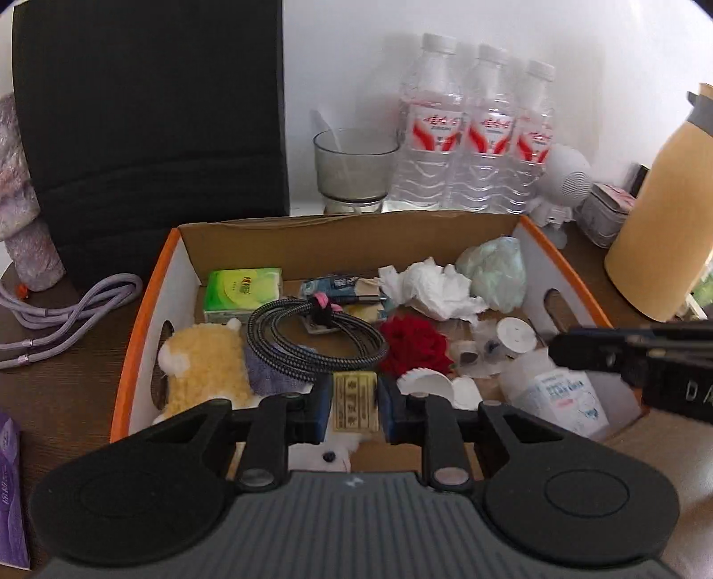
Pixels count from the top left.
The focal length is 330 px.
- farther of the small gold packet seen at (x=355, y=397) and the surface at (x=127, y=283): the surface at (x=127, y=283)
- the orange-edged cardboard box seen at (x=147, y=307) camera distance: 0.19 metres
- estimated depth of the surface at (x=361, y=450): 0.20 metres
